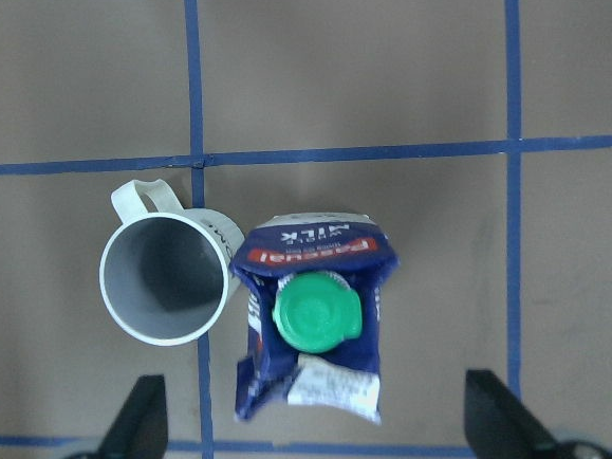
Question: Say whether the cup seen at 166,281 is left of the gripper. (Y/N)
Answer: Y.

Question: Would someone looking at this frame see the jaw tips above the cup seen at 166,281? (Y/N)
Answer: N.

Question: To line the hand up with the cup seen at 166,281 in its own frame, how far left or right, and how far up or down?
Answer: It's 0.098m to the left and 0.027m down.

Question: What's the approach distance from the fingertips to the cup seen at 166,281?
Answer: 0.222m or so.

